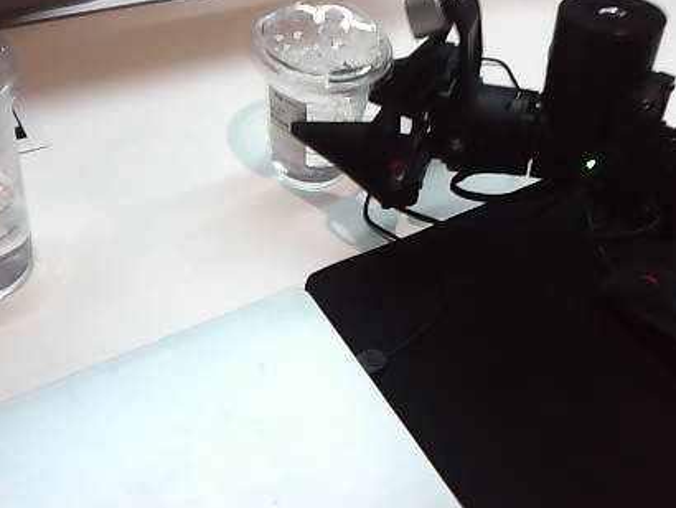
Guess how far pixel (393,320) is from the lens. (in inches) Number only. 19.0
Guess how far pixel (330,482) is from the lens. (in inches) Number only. 15.4
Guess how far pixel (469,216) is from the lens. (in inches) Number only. 21.9
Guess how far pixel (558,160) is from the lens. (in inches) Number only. 18.7
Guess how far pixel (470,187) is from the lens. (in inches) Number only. 23.0
